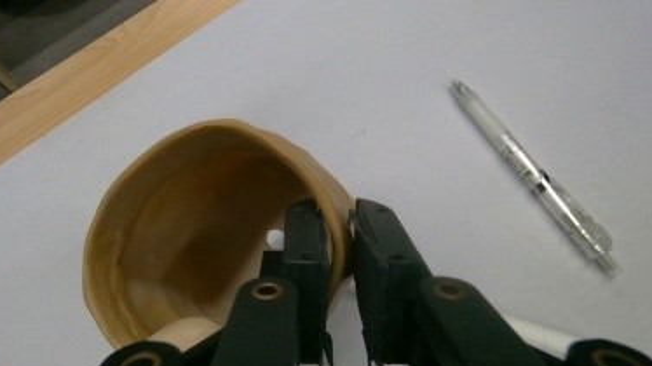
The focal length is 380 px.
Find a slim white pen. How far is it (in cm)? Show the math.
Pixel: (586, 232)
Edge pixels: (452, 92), (620, 269)
Apparent size = sqrt((620 - 452)^2 + (269 - 92)^2) = 244 px
Actual size ≈ 14.1 cm
Distance from the camera = focal length * actual size / apparent size = 380 * 14.1 / 244 = 22.0 cm
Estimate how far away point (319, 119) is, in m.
0.264
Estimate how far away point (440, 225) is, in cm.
22.1
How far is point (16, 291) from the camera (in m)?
0.239
